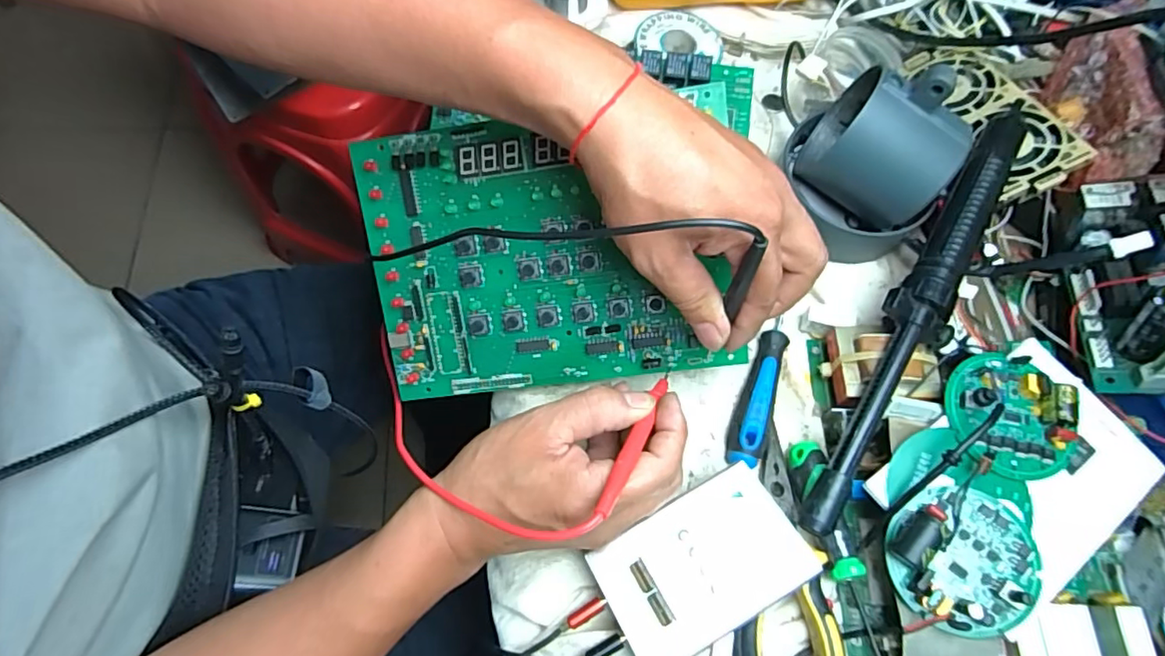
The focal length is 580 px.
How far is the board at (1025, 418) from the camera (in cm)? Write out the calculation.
Edges: (944, 413), (1079, 413)
Actual span across the view ~ 7.5 cm
Span in the image = 1079 - 944 = 135 px
Distance = focal length * actual span / span in the image = 580 * 7.5 / 135 = 32.2 cm
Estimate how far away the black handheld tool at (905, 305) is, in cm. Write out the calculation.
Edges: (1022, 117), (799, 525)
Actual span across the view ~ 27.4 cm
Span in the image = sqrt((1022 - 799)**2 + (525 - 117)**2) = 465 px
Distance = focal length * actual span / span in the image = 580 * 27.4 / 465 = 34.2 cm
